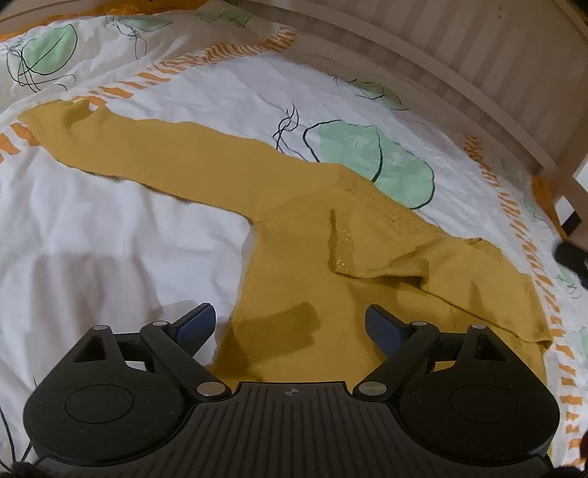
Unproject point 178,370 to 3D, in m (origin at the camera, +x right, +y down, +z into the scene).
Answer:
(-0.031, 0.035, 0.066)

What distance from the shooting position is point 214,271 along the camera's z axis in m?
0.174

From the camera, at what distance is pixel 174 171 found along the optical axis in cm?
22.0

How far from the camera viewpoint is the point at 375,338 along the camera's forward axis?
12.2 cm

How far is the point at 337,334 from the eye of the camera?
0.171m

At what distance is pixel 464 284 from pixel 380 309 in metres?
0.184

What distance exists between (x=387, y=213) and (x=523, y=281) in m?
0.262

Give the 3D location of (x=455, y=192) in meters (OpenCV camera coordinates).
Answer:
(0.299, -0.097, 0.423)

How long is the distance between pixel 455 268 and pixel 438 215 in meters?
0.115

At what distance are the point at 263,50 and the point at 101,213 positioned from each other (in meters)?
0.771

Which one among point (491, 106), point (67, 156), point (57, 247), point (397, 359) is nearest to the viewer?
point (397, 359)

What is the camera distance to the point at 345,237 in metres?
0.237

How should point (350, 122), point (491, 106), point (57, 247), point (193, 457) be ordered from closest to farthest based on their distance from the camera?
1. point (193, 457)
2. point (57, 247)
3. point (350, 122)
4. point (491, 106)

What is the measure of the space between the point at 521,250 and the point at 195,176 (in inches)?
22.45

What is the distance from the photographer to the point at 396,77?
84.6cm

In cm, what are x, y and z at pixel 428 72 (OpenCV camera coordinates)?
(55.4, -70.0, 83.5)

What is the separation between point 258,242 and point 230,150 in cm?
12.6

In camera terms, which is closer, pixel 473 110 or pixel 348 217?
pixel 348 217

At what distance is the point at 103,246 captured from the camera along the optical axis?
0.505 feet

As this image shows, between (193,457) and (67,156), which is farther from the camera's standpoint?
(67,156)

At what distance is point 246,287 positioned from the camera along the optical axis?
0.172m

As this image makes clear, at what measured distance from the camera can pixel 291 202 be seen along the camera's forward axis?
24.5cm
